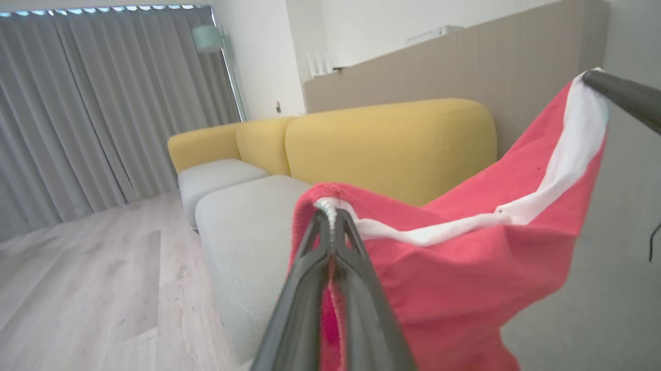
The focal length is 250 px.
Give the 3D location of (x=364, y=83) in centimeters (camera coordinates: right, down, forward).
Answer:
(17.3, -51.6, 129.9)

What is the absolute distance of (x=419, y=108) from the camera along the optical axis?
30.69 inches

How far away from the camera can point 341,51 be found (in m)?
1.744

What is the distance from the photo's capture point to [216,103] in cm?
319.2

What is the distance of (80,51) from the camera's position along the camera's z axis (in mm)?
2442

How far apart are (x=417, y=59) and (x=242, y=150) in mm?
1844

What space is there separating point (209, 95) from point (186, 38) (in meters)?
0.643

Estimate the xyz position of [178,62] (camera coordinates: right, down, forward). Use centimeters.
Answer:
(-175.3, -142.3, 291.3)

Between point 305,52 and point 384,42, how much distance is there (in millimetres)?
602

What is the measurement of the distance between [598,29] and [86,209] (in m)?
3.985

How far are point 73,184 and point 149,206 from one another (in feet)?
2.972

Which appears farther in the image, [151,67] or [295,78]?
[151,67]

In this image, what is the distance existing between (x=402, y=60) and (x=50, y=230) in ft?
11.299

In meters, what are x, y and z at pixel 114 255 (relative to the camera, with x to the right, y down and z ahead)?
(-1.443, 0.469, 1.613)

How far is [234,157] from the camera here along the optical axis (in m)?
2.556

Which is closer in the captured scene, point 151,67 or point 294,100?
point 294,100

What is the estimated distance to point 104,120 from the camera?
2638 millimetres

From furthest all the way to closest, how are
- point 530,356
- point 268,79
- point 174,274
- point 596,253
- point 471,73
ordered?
1. point 268,79
2. point 174,274
3. point 471,73
4. point 596,253
5. point 530,356

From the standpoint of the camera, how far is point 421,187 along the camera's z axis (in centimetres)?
76.4

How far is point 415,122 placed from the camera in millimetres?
754

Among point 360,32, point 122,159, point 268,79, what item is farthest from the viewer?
point 122,159

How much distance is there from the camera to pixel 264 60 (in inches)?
86.22

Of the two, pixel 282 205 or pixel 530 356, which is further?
pixel 282 205
